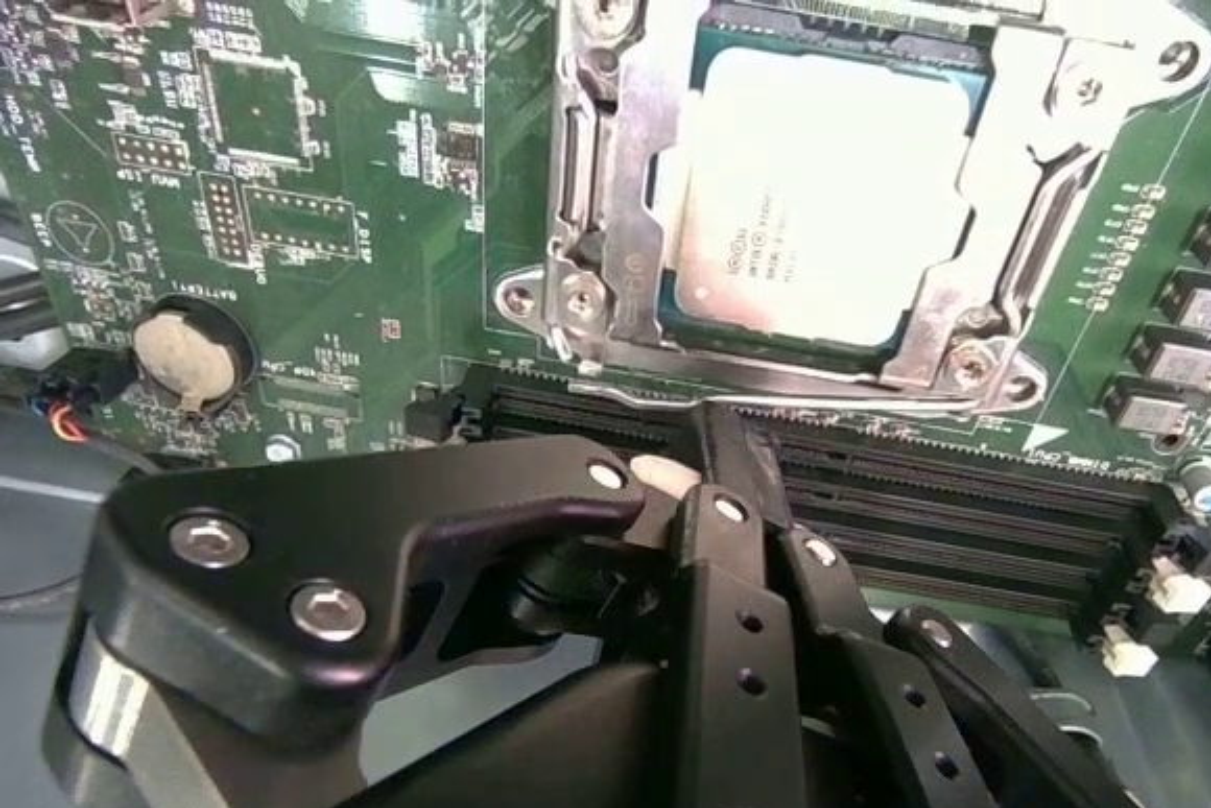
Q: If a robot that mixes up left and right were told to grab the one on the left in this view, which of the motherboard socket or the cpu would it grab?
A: the cpu
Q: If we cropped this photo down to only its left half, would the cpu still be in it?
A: no
